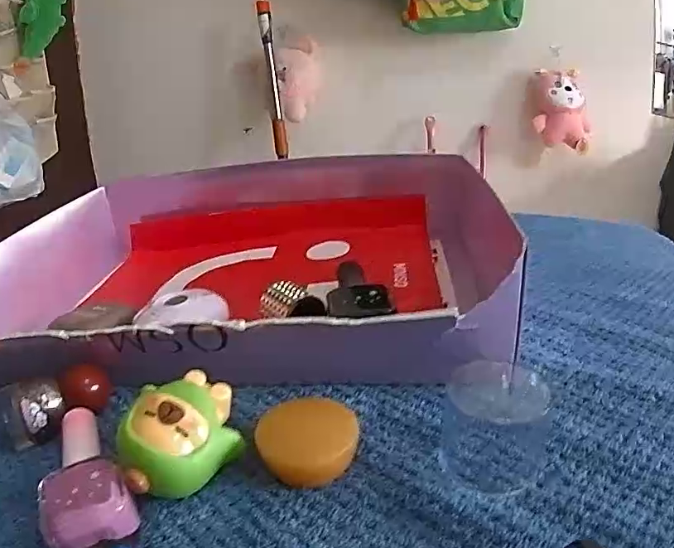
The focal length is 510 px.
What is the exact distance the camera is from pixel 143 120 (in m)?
1.470

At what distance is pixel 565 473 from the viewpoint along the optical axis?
0.165 m

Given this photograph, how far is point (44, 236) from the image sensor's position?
345 millimetres

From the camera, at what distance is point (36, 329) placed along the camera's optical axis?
1.056 ft

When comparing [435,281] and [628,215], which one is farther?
[628,215]

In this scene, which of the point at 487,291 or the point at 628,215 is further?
the point at 628,215

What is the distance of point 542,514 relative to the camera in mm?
148

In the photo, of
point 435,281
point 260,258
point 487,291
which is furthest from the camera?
point 260,258

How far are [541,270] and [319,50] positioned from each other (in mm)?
1216

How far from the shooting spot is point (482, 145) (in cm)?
142.4

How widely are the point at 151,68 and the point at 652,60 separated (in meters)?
1.495

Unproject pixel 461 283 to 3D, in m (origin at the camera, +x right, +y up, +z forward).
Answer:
(0.079, -0.005, 0.319)

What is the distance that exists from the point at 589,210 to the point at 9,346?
1.575 metres

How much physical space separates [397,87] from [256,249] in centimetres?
112.8

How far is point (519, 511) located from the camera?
0.149 m

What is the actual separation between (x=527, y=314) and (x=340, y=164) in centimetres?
19.8

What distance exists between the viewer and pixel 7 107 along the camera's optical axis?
991 millimetres

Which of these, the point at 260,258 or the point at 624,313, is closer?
the point at 624,313

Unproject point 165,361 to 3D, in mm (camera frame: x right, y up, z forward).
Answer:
(-81, -38, 227)

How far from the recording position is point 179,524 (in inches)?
6.16

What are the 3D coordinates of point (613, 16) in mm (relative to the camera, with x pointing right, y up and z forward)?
(791, 830, 1230)

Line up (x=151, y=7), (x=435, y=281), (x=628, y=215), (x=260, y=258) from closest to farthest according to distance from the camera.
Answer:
(x=435, y=281) < (x=260, y=258) < (x=151, y=7) < (x=628, y=215)

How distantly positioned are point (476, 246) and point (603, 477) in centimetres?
18.1
